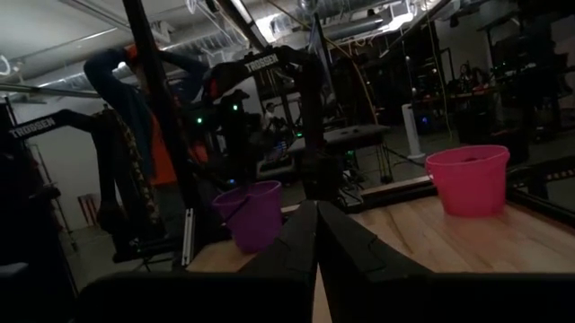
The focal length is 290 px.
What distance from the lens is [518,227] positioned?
0.494m

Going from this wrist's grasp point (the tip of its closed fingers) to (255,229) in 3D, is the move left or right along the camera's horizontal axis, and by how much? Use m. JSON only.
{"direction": "left", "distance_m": 0.085}

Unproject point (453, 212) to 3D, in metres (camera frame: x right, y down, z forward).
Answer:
(0.335, 0.101, 0.598)

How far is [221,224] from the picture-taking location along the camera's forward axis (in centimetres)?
81.6

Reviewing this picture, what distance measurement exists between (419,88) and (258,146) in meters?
5.402

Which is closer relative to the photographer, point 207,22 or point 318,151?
point 318,151

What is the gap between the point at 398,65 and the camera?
17.616 ft

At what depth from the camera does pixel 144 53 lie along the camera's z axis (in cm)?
73.8

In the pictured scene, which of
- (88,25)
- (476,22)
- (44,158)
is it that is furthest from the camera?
(476,22)

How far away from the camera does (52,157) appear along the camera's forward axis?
4.419 meters

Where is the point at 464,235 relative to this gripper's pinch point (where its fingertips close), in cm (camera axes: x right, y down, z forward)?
(30.0, 11.0, 40.7)

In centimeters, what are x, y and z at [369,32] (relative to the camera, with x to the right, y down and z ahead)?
(145.3, -237.7, 531.5)

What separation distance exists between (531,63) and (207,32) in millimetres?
4673

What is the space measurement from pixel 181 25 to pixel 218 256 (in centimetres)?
474.8

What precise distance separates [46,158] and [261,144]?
5.231 m

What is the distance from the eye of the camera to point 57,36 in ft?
12.522

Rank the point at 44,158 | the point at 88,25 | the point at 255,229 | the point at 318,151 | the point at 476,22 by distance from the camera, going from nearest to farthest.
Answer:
the point at 255,229
the point at 318,151
the point at 88,25
the point at 44,158
the point at 476,22

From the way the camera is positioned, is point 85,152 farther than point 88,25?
Yes

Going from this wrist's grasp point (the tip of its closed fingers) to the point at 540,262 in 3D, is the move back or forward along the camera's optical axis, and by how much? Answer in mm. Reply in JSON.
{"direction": "forward", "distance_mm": 288}

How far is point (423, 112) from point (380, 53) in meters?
1.352

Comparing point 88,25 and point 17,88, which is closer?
point 88,25

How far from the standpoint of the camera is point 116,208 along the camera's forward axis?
843 millimetres

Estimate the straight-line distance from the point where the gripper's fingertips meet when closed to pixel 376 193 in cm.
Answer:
75.6

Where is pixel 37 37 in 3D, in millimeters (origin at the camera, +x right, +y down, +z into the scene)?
(-3263, -1629, 3758)

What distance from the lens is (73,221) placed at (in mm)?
4550

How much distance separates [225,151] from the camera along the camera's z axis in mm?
639

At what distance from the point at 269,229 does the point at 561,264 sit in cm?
48.6
